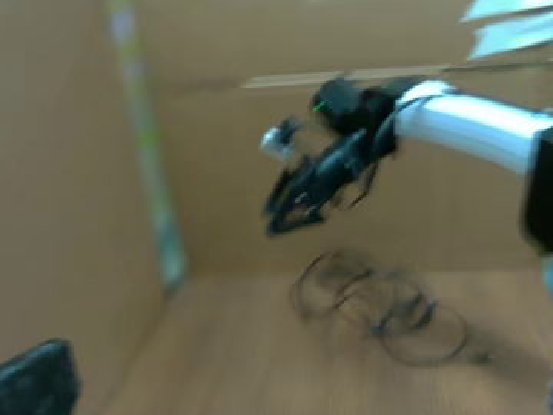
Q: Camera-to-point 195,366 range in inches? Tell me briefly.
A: Somewhere near 36.6 inches.
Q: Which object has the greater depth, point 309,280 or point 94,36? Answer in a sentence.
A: Point 309,280 is farther.
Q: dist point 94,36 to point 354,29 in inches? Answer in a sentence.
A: They're about 17.8 inches apart.
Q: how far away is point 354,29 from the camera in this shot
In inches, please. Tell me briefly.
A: Depth: 35.0 inches.
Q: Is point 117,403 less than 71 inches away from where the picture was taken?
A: yes
